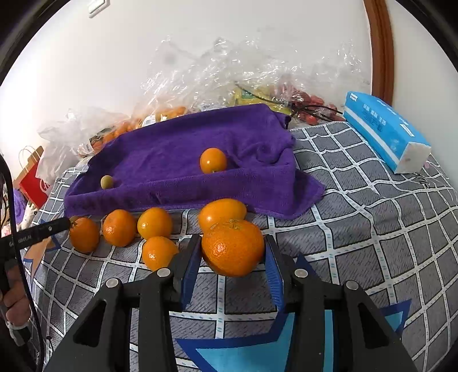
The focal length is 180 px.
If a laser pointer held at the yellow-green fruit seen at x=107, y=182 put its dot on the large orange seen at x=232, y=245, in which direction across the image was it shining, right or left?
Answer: right
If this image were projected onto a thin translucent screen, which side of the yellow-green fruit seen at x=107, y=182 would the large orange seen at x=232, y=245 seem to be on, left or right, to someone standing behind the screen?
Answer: left
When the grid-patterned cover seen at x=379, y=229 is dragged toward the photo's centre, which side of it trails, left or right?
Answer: right
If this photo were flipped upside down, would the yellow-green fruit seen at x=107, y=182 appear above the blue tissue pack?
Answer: yes
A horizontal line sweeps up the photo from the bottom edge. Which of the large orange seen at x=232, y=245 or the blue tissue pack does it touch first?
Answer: the large orange
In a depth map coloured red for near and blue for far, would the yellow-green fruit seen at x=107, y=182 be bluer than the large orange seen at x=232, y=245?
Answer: yes
